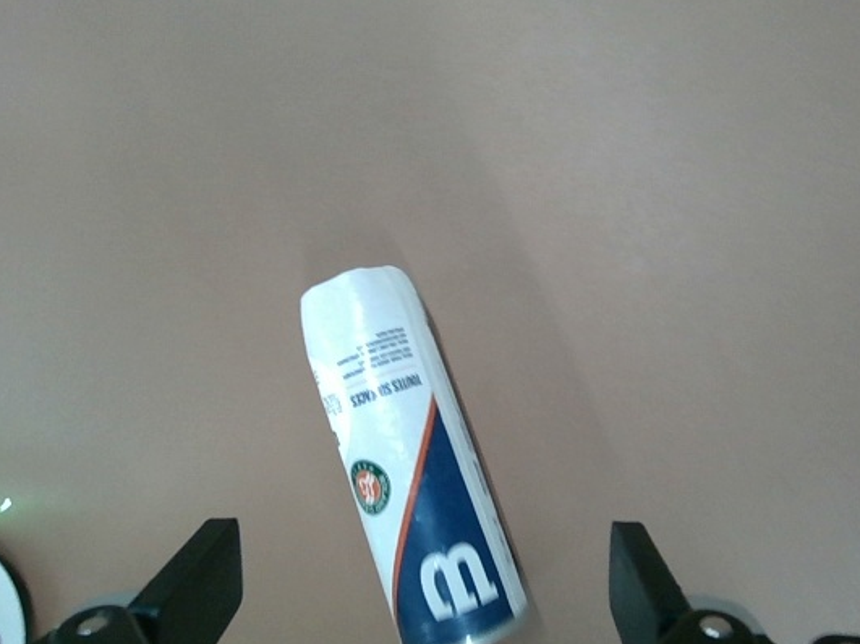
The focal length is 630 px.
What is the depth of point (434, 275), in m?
0.401
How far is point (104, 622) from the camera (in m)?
0.107
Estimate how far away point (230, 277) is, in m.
0.441
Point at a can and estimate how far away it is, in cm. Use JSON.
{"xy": [454, 593], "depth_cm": 32.5}
